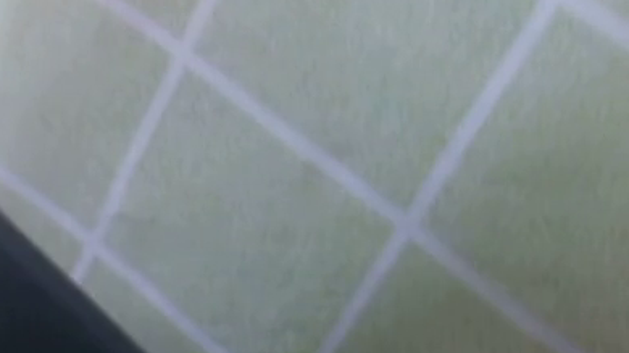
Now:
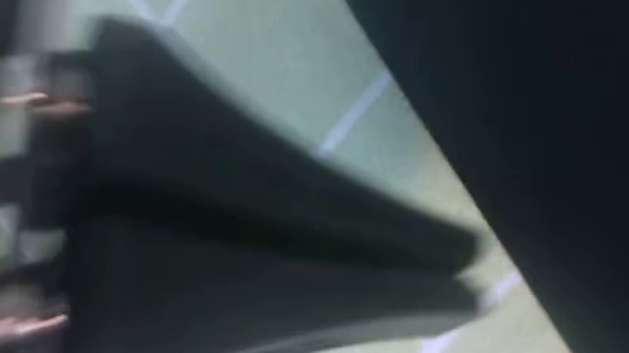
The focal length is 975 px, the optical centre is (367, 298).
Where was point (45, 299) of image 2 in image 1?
out of view
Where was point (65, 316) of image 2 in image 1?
out of view
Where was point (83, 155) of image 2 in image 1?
out of view
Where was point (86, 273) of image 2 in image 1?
out of view
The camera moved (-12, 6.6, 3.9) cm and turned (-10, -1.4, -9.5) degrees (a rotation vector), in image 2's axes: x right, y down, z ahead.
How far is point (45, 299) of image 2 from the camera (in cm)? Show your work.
Same point in image 1: out of view, so can't triangulate
Depth ≈ 13.0 cm
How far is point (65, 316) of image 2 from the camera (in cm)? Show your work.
Same point in image 1: out of view, so can't triangulate
Depth ≈ 13.1 cm
